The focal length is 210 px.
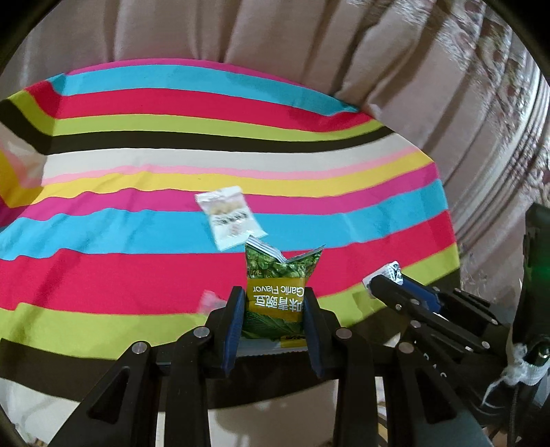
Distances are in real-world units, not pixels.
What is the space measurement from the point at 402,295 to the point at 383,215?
0.827 feet

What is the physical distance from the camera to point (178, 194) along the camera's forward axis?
263 mm

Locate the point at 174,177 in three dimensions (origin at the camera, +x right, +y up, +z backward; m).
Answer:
(-0.146, 0.088, -0.284)

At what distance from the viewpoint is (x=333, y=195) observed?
14.54 inches

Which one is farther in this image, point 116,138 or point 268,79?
point 268,79

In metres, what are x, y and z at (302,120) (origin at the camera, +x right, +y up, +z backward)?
(0.076, 0.288, -0.469)

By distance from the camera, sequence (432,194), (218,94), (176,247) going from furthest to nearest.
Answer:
(218,94) > (432,194) > (176,247)

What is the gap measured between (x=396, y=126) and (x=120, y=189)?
0.630 meters

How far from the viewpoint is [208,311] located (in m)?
0.171

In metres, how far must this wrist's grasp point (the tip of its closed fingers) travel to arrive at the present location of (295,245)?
0.143

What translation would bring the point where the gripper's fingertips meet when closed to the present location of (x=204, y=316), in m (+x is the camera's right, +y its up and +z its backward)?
(-0.059, -0.036, -0.041)

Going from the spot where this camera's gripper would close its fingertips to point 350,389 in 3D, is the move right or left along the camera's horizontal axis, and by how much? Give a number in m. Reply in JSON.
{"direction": "right", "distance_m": 0.024}

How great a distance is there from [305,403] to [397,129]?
0.613 m

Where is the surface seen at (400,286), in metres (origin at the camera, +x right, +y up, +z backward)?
(0.094, -0.037, -0.132)

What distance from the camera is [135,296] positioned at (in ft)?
0.521

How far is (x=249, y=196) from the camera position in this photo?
309 millimetres

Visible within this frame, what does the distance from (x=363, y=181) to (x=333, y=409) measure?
1.253 feet

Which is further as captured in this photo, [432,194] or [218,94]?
[218,94]

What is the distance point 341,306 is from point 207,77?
500mm

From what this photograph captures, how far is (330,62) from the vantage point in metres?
0.371

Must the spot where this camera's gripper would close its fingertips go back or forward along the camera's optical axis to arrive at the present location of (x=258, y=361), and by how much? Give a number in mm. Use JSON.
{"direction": "forward", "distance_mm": 28}

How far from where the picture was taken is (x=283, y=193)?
34.0 centimetres

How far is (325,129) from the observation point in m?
0.487

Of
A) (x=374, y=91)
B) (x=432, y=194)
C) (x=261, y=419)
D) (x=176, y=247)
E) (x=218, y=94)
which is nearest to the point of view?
(x=261, y=419)

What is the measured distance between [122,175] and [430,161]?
0.580 m

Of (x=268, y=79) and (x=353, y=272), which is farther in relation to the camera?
(x=268, y=79)

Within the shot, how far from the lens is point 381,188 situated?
0.364 metres
